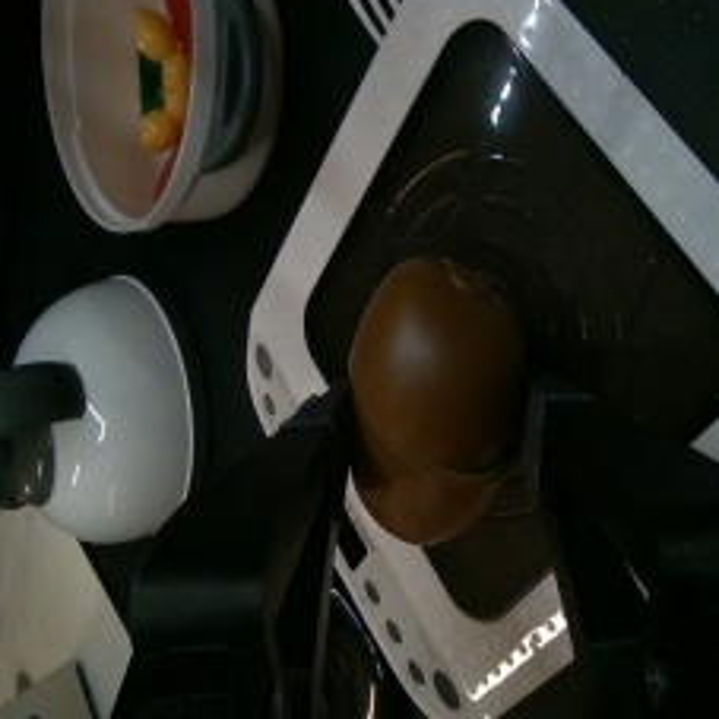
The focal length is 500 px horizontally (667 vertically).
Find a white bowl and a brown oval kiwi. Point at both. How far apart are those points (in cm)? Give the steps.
White bowl: pixel (96, 457), depth ~ 24.7 cm
Brown oval kiwi: pixel (435, 394), depth ~ 11.5 cm
Difference across the image ~ 16.6 cm
Depth difference = 24.7 - 11.5 = 13.2 cm
Total distance = sqrt(difference across the image**2 + depth difference**2) = sqrt(16.6**2 + 13.2**2) = 21.2 cm
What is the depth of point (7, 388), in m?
0.23
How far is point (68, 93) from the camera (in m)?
0.24
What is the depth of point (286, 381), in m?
0.22
